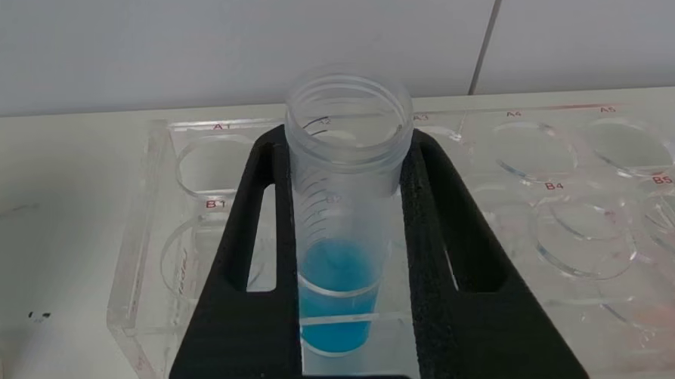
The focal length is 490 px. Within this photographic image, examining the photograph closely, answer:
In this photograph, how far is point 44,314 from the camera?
21.3 centimetres

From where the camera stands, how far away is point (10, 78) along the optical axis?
0.269m

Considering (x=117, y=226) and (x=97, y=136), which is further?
(x=97, y=136)

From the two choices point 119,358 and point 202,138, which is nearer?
point 119,358

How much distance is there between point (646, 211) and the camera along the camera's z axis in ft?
0.888

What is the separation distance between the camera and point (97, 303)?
21.8 centimetres

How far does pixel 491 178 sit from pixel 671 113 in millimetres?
158

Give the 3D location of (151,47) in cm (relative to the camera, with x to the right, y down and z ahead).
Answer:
(-10.7, -8.1, 26.8)

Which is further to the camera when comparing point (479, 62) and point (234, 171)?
point (479, 62)

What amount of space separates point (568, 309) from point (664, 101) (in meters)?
0.208

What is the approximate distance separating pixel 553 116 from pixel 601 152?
3.5cm

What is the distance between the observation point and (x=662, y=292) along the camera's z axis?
233 millimetres

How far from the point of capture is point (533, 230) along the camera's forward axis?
250 mm

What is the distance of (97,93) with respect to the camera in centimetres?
28.6

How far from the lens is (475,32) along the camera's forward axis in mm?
292

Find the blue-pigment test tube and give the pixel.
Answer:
(345,206)

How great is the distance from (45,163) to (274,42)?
15.2 cm

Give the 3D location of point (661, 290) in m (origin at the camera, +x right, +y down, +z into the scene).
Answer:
(0.147, 0.045, 0.235)
